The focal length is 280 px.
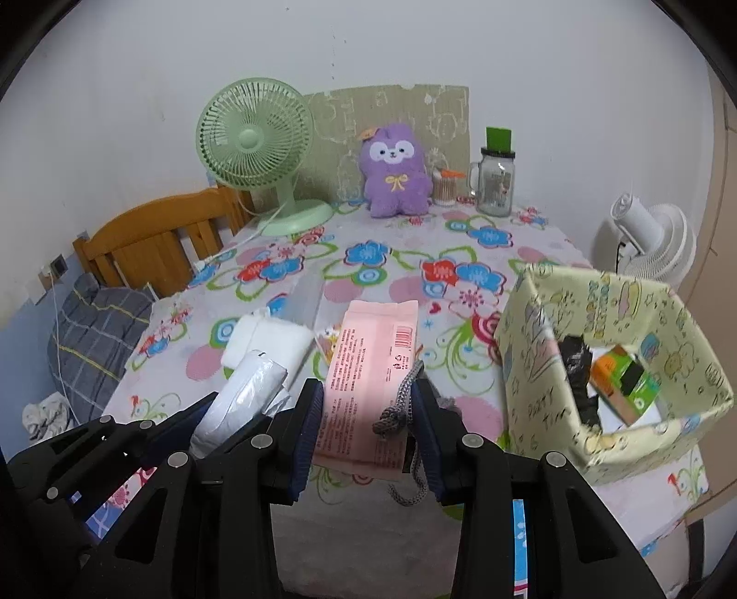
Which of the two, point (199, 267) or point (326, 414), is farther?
point (199, 267)

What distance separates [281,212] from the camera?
1.845 ft

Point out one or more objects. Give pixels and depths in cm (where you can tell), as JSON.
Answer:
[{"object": "white fan", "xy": [650, 240]}, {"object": "grey cord", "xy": [398, 406]}, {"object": "pink packet", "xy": [368, 368], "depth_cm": 12.9}, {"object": "green-orange carton", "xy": [621, 382]}]

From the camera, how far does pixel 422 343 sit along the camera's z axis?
0.286m

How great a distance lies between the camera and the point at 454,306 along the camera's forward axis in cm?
32.5

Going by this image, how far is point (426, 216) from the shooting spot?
538 mm

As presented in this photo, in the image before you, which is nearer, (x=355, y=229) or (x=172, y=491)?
(x=172, y=491)

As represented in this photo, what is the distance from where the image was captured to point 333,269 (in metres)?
0.416

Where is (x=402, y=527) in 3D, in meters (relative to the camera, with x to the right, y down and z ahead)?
(0.025, 0.146, 0.156)

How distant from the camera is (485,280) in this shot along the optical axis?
1.174ft

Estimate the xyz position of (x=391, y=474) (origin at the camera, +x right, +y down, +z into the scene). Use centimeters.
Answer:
(1.1, 6.8, 10.9)

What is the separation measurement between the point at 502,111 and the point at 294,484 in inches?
29.56

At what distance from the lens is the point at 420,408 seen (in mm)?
101

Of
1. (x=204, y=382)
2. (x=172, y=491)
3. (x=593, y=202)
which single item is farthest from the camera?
(x=593, y=202)

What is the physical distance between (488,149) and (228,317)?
544 millimetres

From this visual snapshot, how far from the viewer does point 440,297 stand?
34.0 cm

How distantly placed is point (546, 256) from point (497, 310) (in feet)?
0.623

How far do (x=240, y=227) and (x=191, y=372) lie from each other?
0.518m
